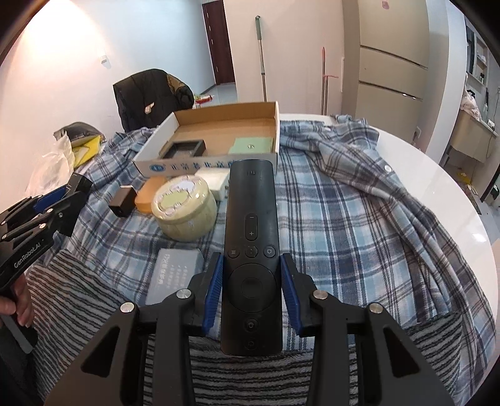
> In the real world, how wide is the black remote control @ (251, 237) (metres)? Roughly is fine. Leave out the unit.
0.04
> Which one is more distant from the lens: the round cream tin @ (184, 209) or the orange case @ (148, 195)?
orange case
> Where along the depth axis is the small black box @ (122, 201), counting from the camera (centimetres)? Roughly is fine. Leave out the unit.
23
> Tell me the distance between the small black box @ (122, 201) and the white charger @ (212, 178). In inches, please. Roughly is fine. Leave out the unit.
5
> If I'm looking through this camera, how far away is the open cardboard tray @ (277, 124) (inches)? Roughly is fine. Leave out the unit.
12
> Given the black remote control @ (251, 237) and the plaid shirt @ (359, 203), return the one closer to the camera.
black remote control
